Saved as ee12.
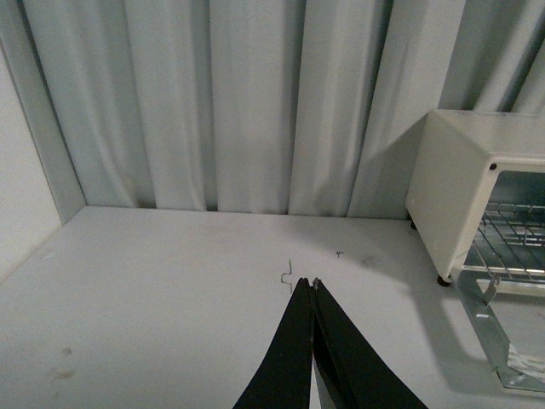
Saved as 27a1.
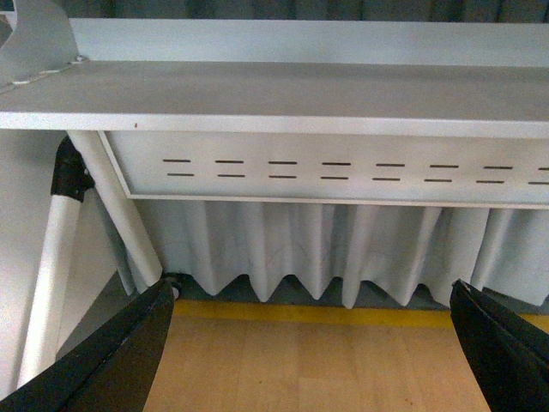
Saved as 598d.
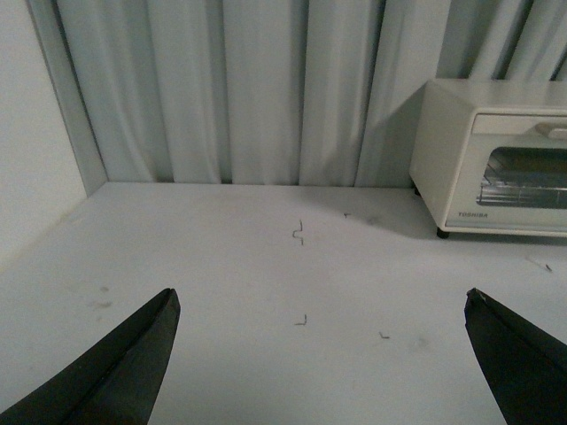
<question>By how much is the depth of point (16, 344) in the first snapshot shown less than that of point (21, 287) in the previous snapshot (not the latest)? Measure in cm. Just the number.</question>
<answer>10.6</answer>
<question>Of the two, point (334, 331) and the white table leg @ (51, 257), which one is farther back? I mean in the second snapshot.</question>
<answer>point (334, 331)</answer>
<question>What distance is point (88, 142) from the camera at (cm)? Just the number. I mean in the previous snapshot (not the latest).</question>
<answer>48.1</answer>
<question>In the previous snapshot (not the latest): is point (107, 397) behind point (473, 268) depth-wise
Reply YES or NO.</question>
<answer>NO</answer>
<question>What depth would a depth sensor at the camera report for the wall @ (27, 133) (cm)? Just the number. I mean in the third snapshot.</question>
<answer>50.0</answer>
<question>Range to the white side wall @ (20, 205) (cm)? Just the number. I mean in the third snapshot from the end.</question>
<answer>49.9</answer>
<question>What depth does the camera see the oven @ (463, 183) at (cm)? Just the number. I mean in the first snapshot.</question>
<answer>41.5</answer>
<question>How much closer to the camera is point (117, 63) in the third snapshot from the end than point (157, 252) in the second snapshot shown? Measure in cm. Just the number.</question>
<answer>29.9</answer>
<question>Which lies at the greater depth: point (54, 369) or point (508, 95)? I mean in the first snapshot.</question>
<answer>point (508, 95)</answer>
